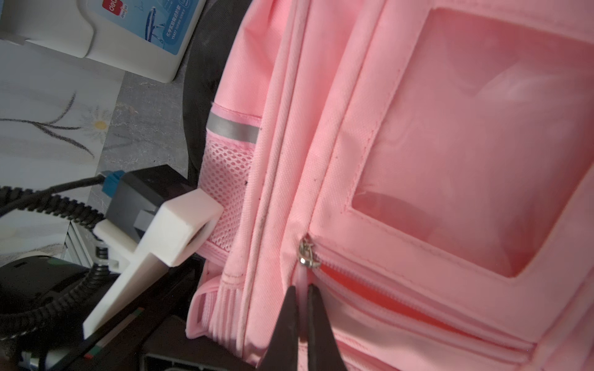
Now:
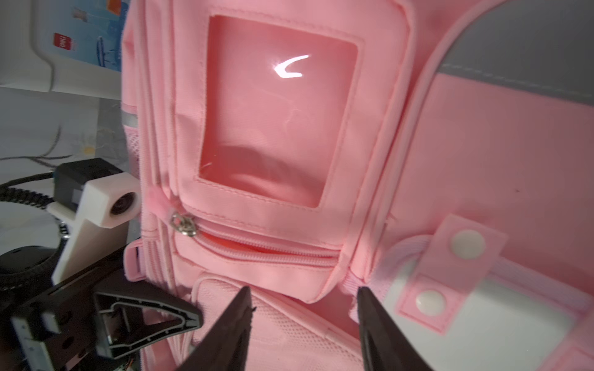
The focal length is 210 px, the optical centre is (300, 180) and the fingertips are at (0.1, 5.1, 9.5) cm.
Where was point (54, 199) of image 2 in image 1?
[105, 216]
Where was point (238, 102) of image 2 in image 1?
[422, 124]
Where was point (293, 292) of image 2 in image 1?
out of view
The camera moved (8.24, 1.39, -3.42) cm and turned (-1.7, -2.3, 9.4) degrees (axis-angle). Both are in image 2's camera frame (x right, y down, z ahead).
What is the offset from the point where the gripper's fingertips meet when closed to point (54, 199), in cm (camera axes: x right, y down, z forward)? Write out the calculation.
Same point in image 1: (105, 216)
Lens distortion: small
Without the rotation = (105, 216) rotated by (1.7, 2.3, -9.4) degrees = (129, 238)
Disparity in x = 129 - 54 = 75 px
Pixels from centre = 129 - 300 = -171 px
Depth = (focal length × move right - pixels from centre × move ahead) / disparity = (210 × 8.24 - (-171) × (-3.42)) / 75 = (1730.4 - 584.82) / 75 = 1145.58 / 75 = 15.3 cm
Right of the camera = (x - centre x) × depth / focal length = (54 - 300) × 15.3 / 210 = -17.9 cm
Down from the camera = (y - centre y) × depth / focal length = (199 - 180) × 15.3 / 210 = 1.4 cm
Offset = (right, down, depth) - fingertips = (-17.9, 1.4, 15.3) - (0.1, 5.1, 9.5) = (-18.0, -3.7, 5.8) cm
Is that point where the fingertips would close? no
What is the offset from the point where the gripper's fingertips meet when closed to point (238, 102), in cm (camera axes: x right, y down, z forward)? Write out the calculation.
Same point in image 1: (422, 124)
Lens distortion: small
Without the rotation = (422, 124) rotated by (1.7, 2.3, -9.4) degrees = (423, 95)
Disparity in x = 423 - 238 = 185 px
Pixels from centre = 423 - 300 = 123 px
Depth = (focal length × move right - pixels from centre × move ahead) / disparity = (210 × 8.24 - 123 × (-3.42)) / 185 = (1730.4 - (-420.66)) / 185 = 2151.06 / 185 = 11.6 cm
Right of the camera ≈ -3.5 cm
Down from the camera ≈ -4.1 cm
Offset = (right, down, depth) - fingertips = (-3.5, -4.1, 11.6) - (0.1, 5.1, 9.5) = (-3.6, -9.2, 2.1) cm
Is that point where the fingertips would close? no
